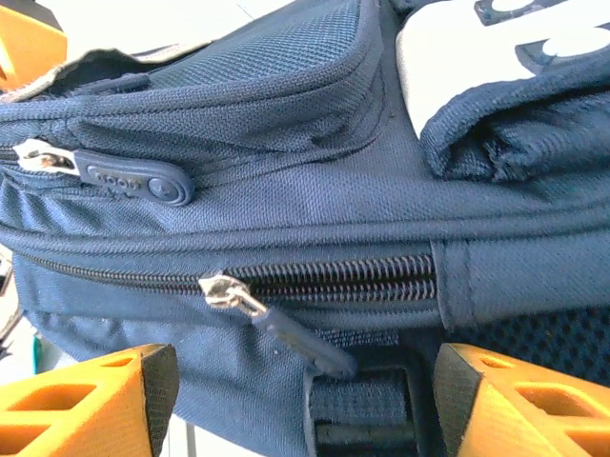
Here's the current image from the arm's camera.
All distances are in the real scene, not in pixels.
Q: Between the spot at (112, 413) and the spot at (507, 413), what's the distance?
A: 69 mm
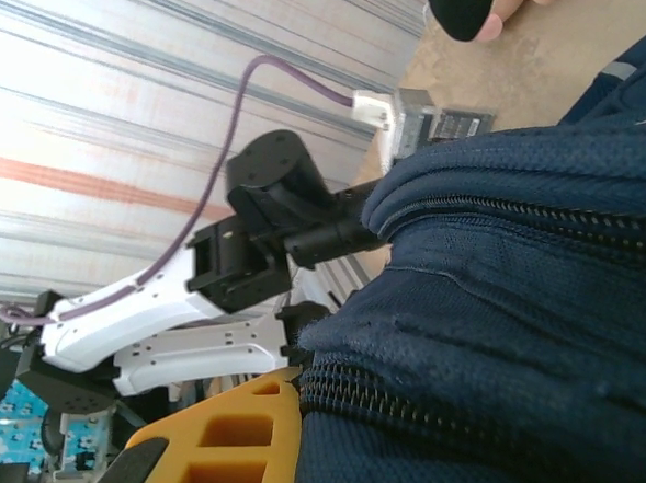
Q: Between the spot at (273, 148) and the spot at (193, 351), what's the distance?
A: 291 mm
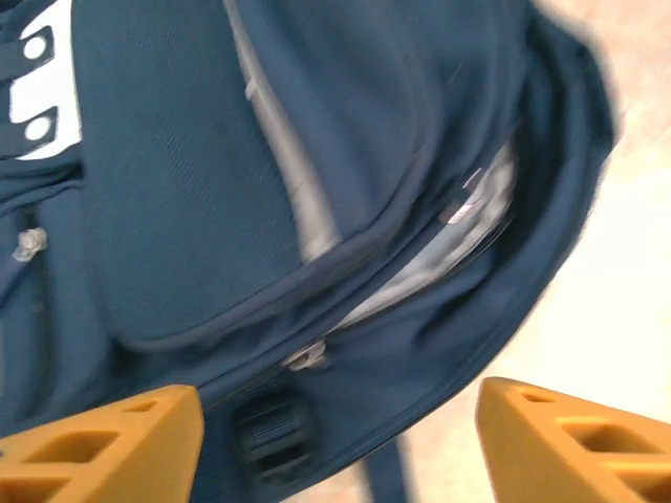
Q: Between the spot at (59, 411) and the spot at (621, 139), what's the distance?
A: 340 mm
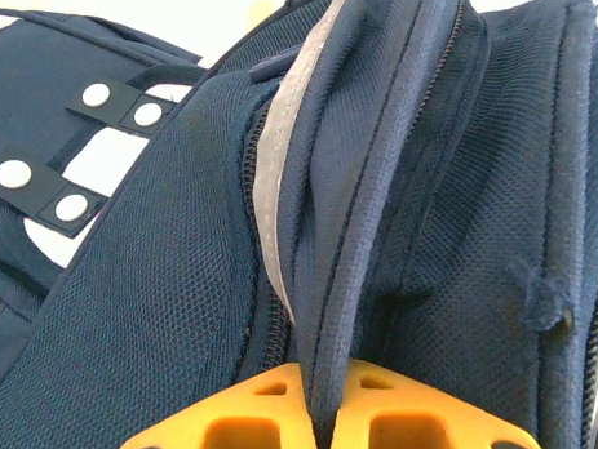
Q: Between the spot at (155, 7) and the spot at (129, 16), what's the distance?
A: 32 mm
